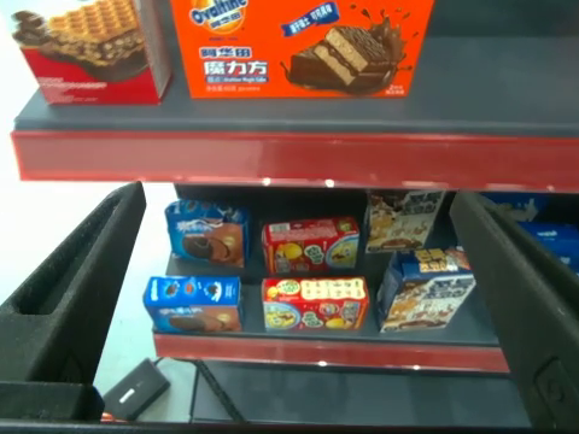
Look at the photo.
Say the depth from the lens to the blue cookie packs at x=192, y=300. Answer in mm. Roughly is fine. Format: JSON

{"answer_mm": 546}

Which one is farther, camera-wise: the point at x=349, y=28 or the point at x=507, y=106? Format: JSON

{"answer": "point at x=507, y=106"}

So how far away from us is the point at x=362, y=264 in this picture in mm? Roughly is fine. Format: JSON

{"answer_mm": 659}

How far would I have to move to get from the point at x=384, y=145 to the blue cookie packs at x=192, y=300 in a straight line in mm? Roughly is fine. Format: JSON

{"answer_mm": 365}

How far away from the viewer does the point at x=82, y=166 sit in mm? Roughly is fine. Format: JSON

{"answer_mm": 300}

